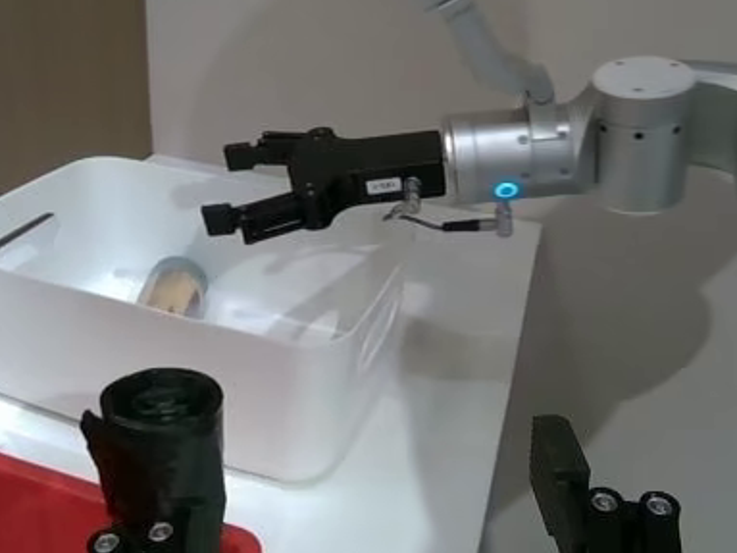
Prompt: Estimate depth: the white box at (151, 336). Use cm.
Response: The white box at (151, 336) has a depth from the camera of 44.4 centimetres.

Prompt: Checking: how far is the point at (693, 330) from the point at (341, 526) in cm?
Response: The point at (341, 526) lies at a distance from the point at (693, 330) of about 55.3 centimetres.

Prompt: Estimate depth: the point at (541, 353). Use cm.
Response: The point at (541, 353) sits 92.5 centimetres from the camera.

